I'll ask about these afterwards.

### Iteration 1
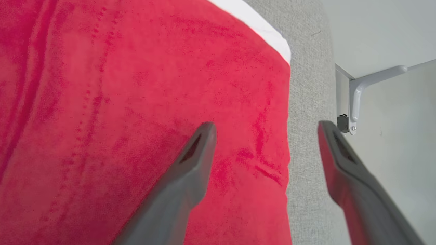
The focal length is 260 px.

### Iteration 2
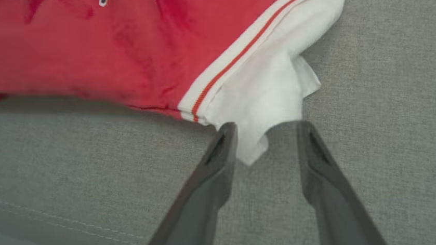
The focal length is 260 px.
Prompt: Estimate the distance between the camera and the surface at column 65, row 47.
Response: ~7.5 in

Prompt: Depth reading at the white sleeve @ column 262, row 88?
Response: ~5.5 in

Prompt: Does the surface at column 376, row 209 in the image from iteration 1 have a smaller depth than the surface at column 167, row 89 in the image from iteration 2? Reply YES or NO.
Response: YES

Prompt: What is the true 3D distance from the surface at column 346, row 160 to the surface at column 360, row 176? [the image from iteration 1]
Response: ~0.3 in

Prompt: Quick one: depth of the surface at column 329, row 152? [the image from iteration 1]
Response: ~3.4 in

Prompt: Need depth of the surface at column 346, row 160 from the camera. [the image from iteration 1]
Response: ~3.2 in

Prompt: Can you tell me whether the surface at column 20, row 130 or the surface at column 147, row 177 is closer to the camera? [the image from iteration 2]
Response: The surface at column 147, row 177

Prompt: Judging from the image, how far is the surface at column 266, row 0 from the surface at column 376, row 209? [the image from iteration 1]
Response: ~8.1 in

